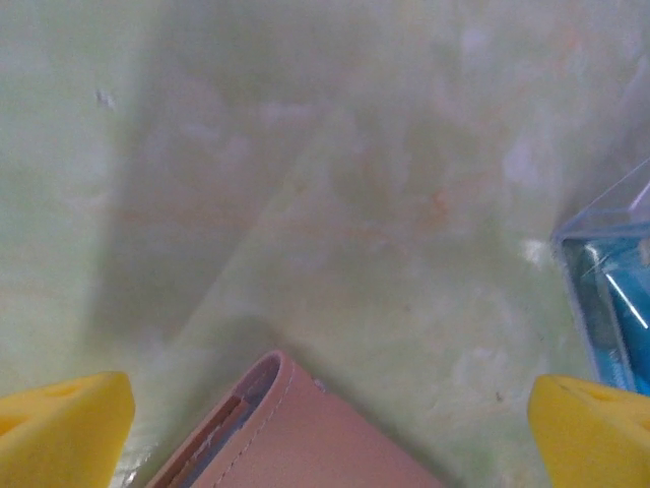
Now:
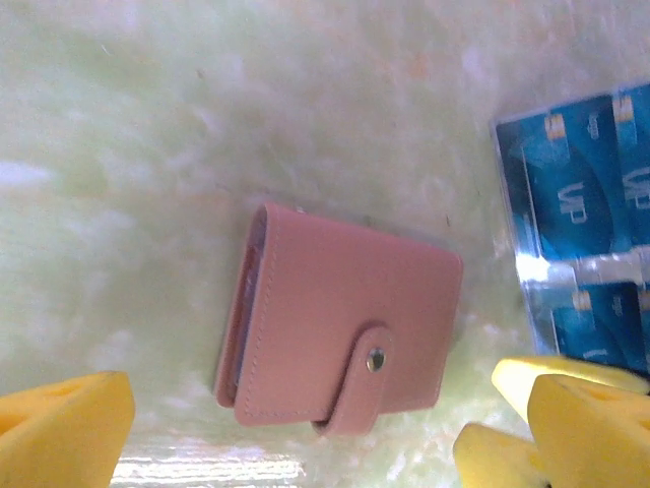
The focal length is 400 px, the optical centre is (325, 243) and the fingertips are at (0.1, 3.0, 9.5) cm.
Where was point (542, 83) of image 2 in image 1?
[630, 146]
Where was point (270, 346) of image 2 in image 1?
out of view
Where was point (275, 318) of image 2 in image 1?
out of view
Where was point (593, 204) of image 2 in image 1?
out of view
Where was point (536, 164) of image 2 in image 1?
[627, 294]
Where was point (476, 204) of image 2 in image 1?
[539, 352]
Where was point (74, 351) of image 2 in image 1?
out of view
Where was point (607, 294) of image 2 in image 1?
out of view
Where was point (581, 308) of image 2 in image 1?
out of view
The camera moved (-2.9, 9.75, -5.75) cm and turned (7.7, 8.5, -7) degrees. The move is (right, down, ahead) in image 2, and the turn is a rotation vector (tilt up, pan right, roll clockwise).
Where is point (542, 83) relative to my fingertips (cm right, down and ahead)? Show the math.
Same point in image 1: (630, 146)
Lens distortion: small
With the camera's turn undone = (630, 146) rotated by (-7.7, -8.5, 7) degrees = (546, 238)
Shift in y = 238 − 83 = 155 px
Pixels from centre = 238 − 243 = -5 px
Depth = (focal length × move down − pixels from centre × move ahead) / shift = (400 × 9.75 − (-5) × (-5.75)) / 155 = (3900 − 28.75) / 155 = 3871.25 / 155 = 25.0 cm
Right of the camera ≈ 13.8 cm
Down from the camera ≈ -10.1 cm
From the fingertips = (right, down, depth) − fingertips = (13.8, -10.1, 25.0) − (0.1, 3.0, 9.5) = (13.7, -13.1, 15.5) cm
Would closing now pinch that exact spot? no
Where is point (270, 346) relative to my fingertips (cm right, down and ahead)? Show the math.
Same point in image 1: out of view, so can't triangulate
Estimated depth ≈ 13.9 cm
Right of the camera = (x − centre x) × depth / focal length = (270 − 325) × 13.9 / 400 = -1.9 cm
Down from the camera = (y − centre y) × depth / focal length = (346 − 243) × 13.9 / 400 = 3.6 cm
From the fingertips = (right, down, depth) − fingertips = (-1.9, 3.6, 13.9) − (0.1, 3.0, 9.5) = (-2.0, 0.6, 4.4) cm
Would closing now pinch that exact spot? no
